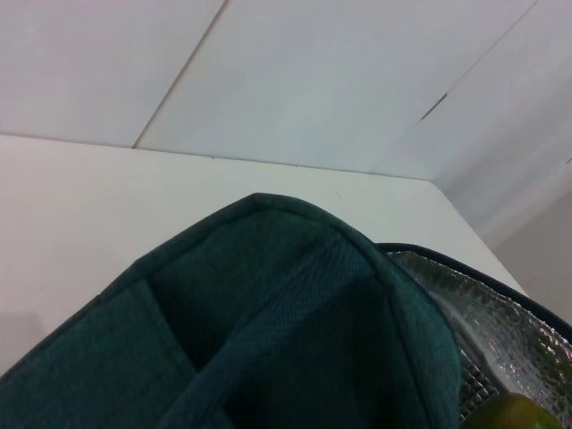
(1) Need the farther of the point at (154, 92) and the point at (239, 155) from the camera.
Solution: point at (239, 155)
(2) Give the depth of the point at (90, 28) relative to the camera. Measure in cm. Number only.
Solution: 34.7
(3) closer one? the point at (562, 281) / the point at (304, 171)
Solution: point at (304, 171)
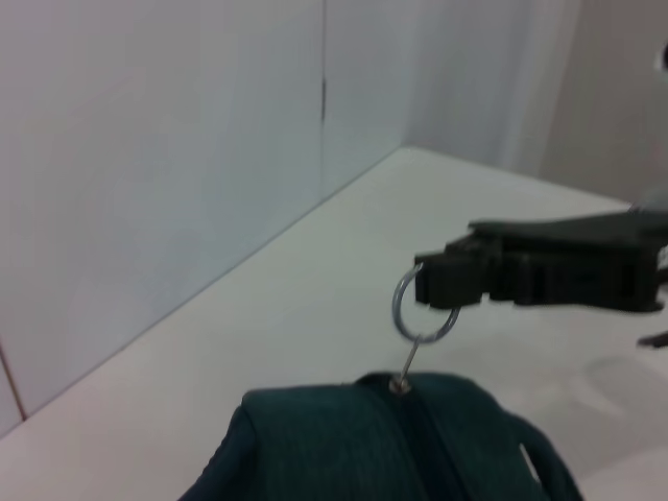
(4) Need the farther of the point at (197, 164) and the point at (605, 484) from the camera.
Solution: point at (197, 164)
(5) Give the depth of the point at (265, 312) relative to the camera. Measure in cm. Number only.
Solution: 56.8
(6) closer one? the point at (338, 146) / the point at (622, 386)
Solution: point at (622, 386)
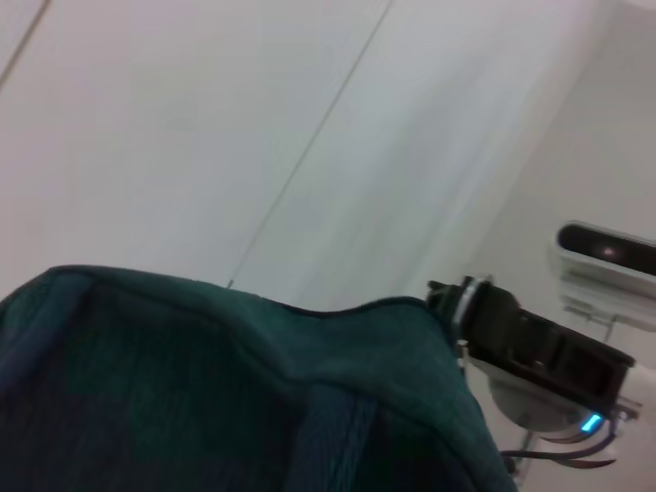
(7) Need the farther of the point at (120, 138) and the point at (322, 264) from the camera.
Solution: point at (322, 264)
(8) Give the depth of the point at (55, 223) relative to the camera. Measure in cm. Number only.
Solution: 48.8
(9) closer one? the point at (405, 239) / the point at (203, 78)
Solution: point at (203, 78)
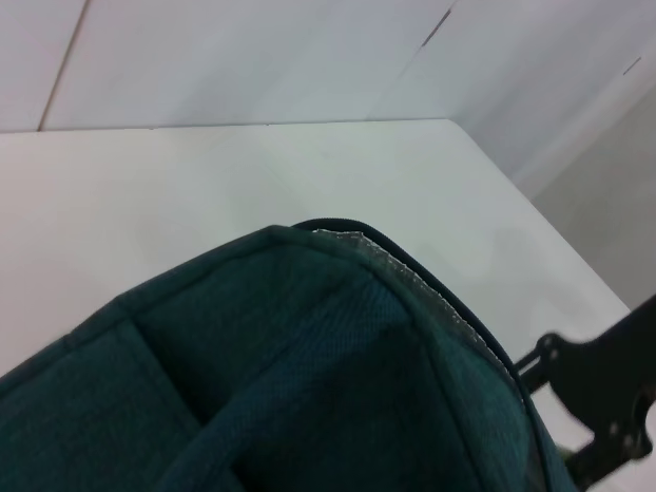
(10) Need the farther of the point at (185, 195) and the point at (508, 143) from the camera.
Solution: point at (508, 143)
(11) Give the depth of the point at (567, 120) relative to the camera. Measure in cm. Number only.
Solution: 127.6
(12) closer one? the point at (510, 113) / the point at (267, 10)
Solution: point at (267, 10)
